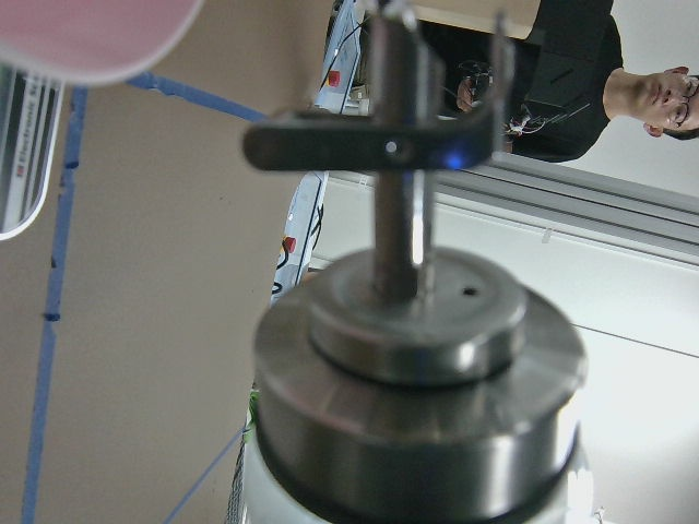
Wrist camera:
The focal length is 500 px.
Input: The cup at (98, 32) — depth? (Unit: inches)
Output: ~3.1 in
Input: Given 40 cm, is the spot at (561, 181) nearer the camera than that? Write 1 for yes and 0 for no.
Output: 0
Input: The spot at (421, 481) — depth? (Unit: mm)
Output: ~109 mm
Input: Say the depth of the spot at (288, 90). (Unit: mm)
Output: ~520 mm
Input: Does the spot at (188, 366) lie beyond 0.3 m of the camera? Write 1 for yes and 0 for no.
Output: 1
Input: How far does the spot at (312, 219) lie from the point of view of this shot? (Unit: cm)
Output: ~111.4 cm
